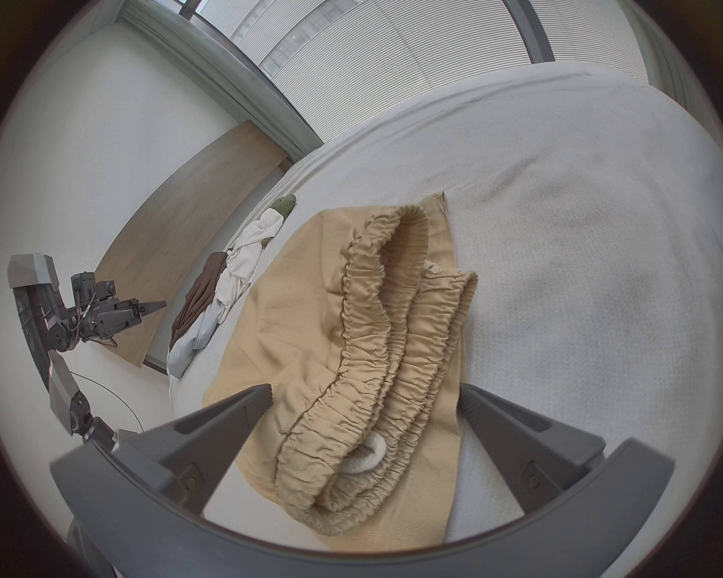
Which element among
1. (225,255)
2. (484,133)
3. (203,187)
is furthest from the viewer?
(203,187)

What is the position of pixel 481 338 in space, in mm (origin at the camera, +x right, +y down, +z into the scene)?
(62, 24, 89)

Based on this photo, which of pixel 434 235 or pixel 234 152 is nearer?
pixel 434 235

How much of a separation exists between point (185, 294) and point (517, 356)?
43.47 inches

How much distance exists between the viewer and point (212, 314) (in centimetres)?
36.1

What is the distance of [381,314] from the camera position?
8.7 centimetres

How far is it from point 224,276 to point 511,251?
0.478 m

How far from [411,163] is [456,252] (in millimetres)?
179

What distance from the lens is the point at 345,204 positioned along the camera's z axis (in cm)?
27.9

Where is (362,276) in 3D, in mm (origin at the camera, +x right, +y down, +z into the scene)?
(1, -6, 90)

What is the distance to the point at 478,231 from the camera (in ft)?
0.399

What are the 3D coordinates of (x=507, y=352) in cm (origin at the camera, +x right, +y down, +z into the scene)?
(7.0, 3.0, 7.8)

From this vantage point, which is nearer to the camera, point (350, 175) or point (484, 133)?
point (484, 133)

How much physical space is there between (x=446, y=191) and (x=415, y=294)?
12.9 centimetres

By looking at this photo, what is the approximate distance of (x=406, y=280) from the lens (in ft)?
0.296

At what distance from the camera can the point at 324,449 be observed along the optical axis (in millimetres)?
64

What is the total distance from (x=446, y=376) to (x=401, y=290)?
48 millimetres

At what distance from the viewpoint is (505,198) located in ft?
0.390

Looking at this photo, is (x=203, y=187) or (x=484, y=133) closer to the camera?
(x=484, y=133)

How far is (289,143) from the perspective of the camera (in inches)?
41.86

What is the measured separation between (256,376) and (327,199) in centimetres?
31.1

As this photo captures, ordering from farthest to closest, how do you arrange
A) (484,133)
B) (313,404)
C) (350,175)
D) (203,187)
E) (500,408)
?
(203,187), (350,175), (484,133), (313,404), (500,408)

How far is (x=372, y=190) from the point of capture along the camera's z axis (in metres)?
0.250
